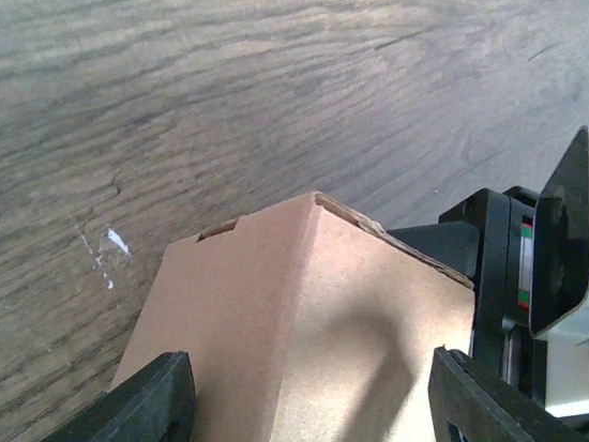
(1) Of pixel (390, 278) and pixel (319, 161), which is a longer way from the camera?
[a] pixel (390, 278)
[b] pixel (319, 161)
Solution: b
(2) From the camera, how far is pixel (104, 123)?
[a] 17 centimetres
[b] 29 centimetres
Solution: a
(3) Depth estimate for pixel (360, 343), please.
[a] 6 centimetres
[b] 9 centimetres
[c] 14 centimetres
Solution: b
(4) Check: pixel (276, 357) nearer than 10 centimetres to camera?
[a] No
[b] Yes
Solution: b
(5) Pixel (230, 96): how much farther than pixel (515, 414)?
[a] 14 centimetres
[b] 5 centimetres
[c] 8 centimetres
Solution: a
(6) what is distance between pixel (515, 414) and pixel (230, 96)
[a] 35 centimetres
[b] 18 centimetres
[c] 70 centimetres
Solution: b
